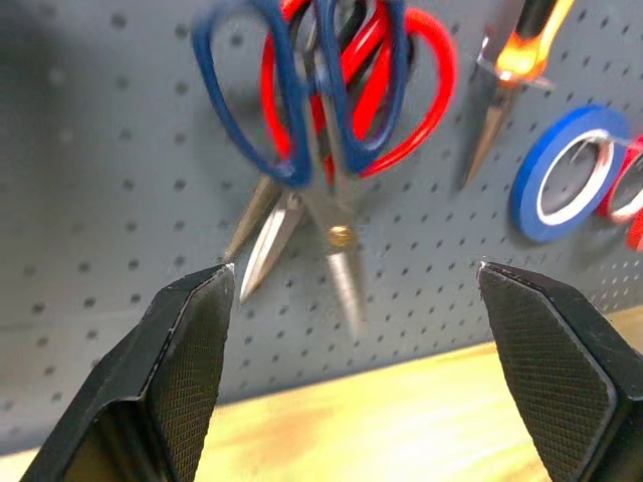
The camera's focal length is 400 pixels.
Of the spot at 146,379 and the spot at 399,279, which one is farther from the camera?
Answer: spot at 399,279
What is the distance between the camera and the spot at 108,91 (cm)? Number only.
Answer: 18.2
Camera-to-spot at 332,451 range (cm)? Number only.
Answer: 28.7
Please report the distance between the lens and the spot at 611,39. [cm] Number only.
Answer: 27.4
the depth at the spot at 432,172 (cm)? Number only.
Answer: 27.5
